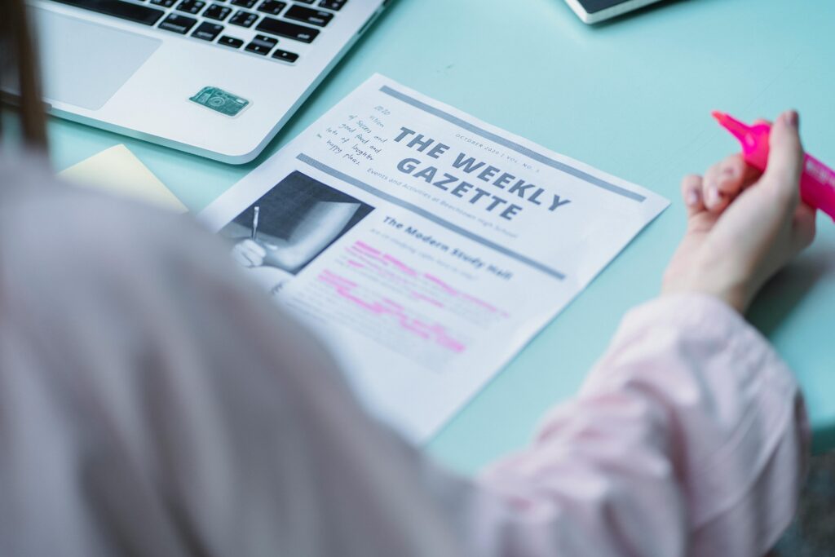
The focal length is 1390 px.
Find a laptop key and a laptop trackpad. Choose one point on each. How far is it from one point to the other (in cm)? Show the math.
Laptop key: pixel (287, 30), depth: about 88.4 cm
Laptop trackpad: pixel (86, 59), depth: about 88.3 cm
Difference across the image: about 12.9 cm
Depth difference = 88.4 - 88.3 = 0.1 cm
Straight-line distance = sqrt(difference across the image^2 + depth difference^2) = sqrt(12.9^2 + 0.1^2) = 12.9 cm
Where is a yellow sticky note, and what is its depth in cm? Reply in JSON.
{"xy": [122, 179], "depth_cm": 80.9}
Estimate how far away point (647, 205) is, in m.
0.780
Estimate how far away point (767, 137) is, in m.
0.752
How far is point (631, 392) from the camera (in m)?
0.654
